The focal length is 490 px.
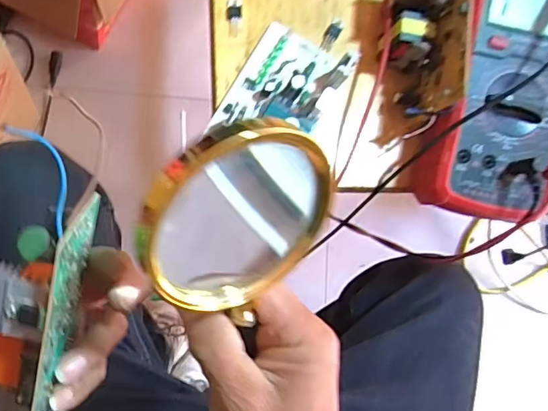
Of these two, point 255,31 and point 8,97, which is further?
point 8,97

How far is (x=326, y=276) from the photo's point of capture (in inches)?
37.75

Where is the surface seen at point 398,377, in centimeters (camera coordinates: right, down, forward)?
(12.1, 17.9, 51.7)

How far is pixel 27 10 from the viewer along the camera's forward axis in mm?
851

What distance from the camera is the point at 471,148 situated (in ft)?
1.271

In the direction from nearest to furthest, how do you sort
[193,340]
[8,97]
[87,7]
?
[193,340] → [8,97] → [87,7]

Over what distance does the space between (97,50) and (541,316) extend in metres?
1.018

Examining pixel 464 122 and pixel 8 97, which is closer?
pixel 464 122

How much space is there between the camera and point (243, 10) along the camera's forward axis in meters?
0.403

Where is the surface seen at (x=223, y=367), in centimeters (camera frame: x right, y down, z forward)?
(-2.5, 7.9, 22.9)

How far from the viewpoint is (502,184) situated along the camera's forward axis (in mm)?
391

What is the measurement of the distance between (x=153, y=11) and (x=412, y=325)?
73.0 cm

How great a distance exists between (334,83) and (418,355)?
1.006ft

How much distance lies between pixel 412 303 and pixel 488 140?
9.12 inches

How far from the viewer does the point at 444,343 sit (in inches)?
21.90

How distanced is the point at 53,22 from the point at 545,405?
1.235 m

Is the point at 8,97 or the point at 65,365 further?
the point at 8,97

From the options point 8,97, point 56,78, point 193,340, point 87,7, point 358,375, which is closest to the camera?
point 193,340

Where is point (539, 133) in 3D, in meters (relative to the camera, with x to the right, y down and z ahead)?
(0.177, -0.046, 0.398)

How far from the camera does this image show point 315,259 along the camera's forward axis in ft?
3.191

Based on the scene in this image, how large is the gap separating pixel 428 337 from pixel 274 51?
0.345 m

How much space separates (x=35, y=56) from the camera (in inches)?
35.07

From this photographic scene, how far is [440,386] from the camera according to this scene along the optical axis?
1.719ft
